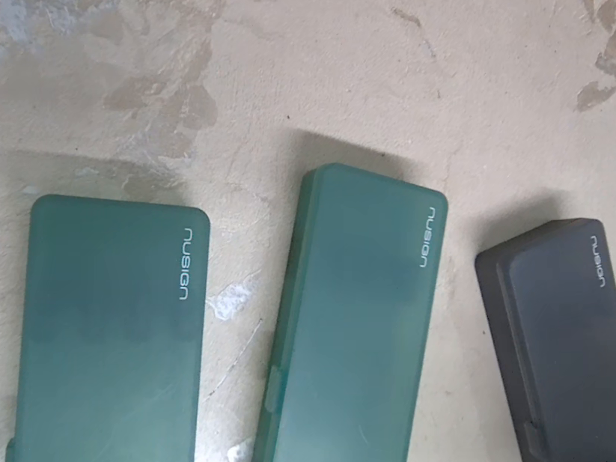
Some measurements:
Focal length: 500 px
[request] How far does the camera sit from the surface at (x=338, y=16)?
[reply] 9.8in
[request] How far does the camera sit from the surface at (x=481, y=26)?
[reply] 11.1in
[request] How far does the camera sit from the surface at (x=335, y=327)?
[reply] 8.7in
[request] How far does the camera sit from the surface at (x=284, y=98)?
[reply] 9.4in
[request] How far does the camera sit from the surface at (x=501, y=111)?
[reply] 11.3in
